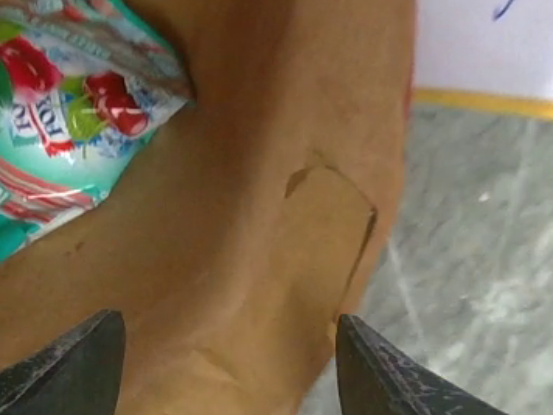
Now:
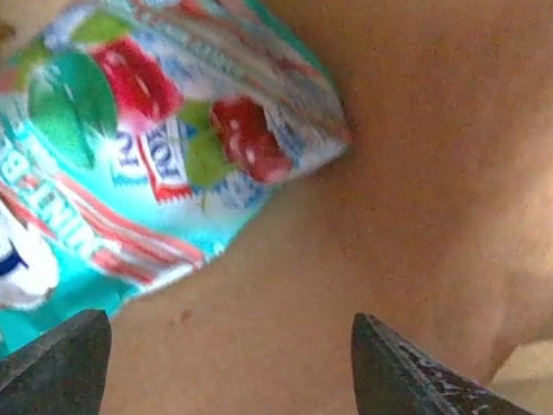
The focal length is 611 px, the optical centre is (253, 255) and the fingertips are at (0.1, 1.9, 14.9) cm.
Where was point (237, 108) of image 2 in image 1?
[104, 79]
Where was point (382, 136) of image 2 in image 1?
[211, 89]
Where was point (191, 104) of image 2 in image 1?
[69, 79]
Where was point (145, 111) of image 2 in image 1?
[34, 86]
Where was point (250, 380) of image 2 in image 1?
[127, 284]
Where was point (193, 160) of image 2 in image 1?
[73, 121]
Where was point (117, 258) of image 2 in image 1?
[22, 207]
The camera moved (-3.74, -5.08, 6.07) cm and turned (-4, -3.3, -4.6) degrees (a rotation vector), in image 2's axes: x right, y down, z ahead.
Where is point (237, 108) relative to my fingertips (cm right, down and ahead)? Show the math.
Same point in image 1: (104, 79)
Lens distortion: small
Corrected for the turn = (104, 79) rotated by (4, 3.3, 4.6) degrees = (154, 24)
Shift in y = 24 - 108 = -84 px
Pixels from centre = 24 - 255 = -231 px
Depth = (focal length * move down - pixels from centre * move ahead) / shift = (611 * (-5.08) - (-231) * 6.07) / (-84) = (-3103.88 - (-1402.17)) / (-84) = -1701.71 / (-84) = 20.3 cm
Right of the camera = (x - centre x) * depth / focal length = (237 - 253) * 20.3 / 611 = -0.5 cm
Down from the camera = (y - centre y) * depth / focal length = (108 - 255) * 20.3 / 611 = -4.9 cm
Offset = (right, down, depth) - fingertips = (-0.5, -4.9, 20.3) - (0.1, 1.9, 14.9) = (-0.6, -6.8, 5.4) cm
Would the fingertips close on that exact spot? no
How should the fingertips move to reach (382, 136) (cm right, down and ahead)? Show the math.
Same point in image 1: (211, 89)
Lens distortion: small
Corrected for the turn = (211, 89) rotated by (4, 3.3, 4.6) degrees = (261, 41)
Shift in x = 261 - 382 = -121 px
Pixels from centre = 261 - 253 = 8 px
Depth = (focal length * move right - pixels from centre * move ahead) / shift = (611 * (-3.74) - 8 * 6.07) / (-121) = (-2285.14 - 48.56) / (-121) = -2333.7 / (-121) = 19.3 cm
Right of the camera = (x - centre x) * depth / focal length = (382 - 253) * 19.3 / 611 = 4.1 cm
Down from the camera = (y - centre y) * depth / focal length = (136 - 255) * 19.3 / 611 = -3.8 cm
Offset = (right, down, depth) - fingertips = (4.1, -3.8, 19.3) - (0.1, 1.9, 14.9) = (4.0, -5.7, 4.4) cm
Would the fingertips close on that exact spot? no
